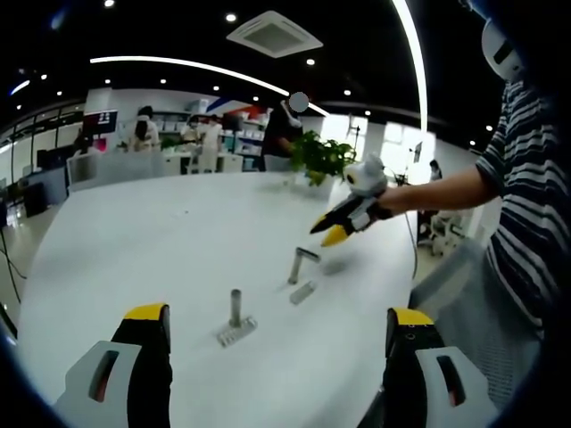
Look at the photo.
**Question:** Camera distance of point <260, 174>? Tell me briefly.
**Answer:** Roughly 1.42 m from the viewpoint.

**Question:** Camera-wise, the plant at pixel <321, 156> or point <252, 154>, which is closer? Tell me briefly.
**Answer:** Pretty sure it's the plant at pixel <321, 156>.

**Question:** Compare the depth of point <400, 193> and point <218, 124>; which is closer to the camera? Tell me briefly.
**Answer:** Point <400, 193> is in front.

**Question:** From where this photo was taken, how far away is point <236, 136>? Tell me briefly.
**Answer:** I'd say 4.12 m.

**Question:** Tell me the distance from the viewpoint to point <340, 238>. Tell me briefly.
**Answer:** Somewhere near 0.31 m.

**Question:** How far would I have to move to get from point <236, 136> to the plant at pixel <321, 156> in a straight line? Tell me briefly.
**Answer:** It's about 3.91 m.

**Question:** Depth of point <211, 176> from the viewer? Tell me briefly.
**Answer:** 1.10 m or so.

